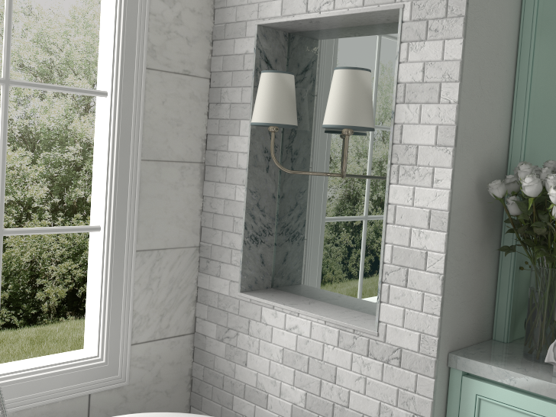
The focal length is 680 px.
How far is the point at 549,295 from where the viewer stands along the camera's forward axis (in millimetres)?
2112

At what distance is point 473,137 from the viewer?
7.11 feet

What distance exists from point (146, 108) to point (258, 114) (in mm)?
485

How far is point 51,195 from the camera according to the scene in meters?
7.91

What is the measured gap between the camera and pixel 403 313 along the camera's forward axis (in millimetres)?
2229

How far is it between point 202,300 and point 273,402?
0.56 metres

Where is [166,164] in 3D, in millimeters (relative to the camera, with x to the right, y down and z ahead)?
(-461, -182, 2796)

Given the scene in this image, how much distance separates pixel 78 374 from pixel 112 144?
889 millimetres

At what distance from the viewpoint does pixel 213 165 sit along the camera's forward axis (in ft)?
9.52

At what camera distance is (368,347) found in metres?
2.34

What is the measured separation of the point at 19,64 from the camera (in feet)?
24.5

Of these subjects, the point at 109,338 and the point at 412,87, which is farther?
the point at 109,338

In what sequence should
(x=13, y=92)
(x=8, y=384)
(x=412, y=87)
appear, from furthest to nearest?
(x=13, y=92), (x=8, y=384), (x=412, y=87)

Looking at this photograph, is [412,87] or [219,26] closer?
[412,87]

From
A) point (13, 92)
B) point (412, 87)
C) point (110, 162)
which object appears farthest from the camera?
point (13, 92)

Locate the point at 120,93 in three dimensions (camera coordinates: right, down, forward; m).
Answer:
(-0.61, -0.44, 2.60)

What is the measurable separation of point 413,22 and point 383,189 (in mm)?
624

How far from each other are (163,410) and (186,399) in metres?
0.13

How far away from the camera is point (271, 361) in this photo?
2667 mm

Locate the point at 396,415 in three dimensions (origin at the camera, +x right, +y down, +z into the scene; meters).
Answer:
(0.39, 0.69, 2.25)

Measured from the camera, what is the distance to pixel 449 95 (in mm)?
2093

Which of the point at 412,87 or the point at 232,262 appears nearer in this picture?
the point at 412,87

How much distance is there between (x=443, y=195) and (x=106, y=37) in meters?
1.42
